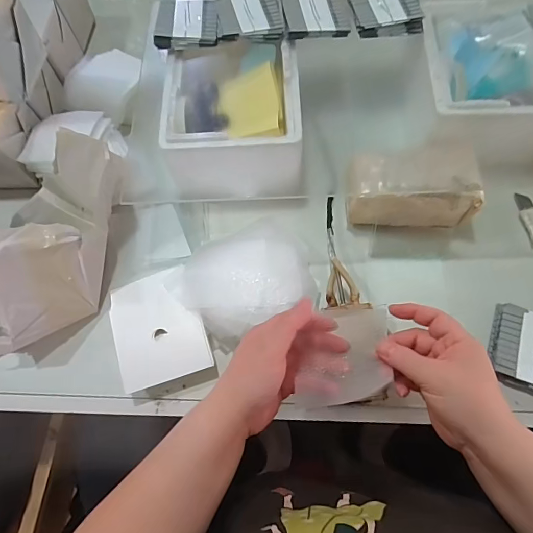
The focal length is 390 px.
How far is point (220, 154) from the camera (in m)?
0.471
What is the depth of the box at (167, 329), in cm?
44.9
